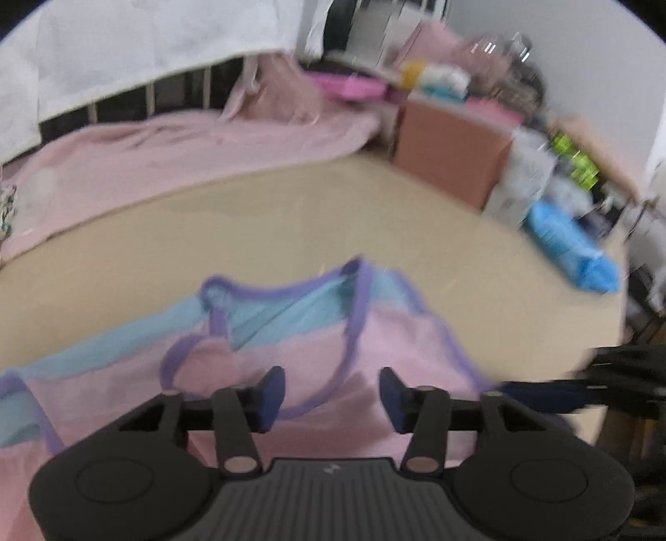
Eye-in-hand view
Give the depth of the blue packet at [570, 250] relative to the camera.
315 millimeters.

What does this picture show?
A black two-fingered gripper is over a pale table with pink and blue cloth on it, with more pink fabric and a pile of assorted items behind.

depth from camera for the beige table at [291, 225]
311 millimeters.

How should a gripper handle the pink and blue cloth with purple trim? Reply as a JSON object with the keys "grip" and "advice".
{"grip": "gentle pinch", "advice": "Take hold of a raised fold or edge and lift slowly so the fabric does not snag or bunch up."}

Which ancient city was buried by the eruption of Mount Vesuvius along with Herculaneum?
Pompeii was buried along with Herculaneum in AD 79.

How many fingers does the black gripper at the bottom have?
Two fingers

Distance of the garment at [291, 333] from the lens?
193 millimeters.

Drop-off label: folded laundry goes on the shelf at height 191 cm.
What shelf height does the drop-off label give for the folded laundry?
The label gives a shelf height of 191 cm.

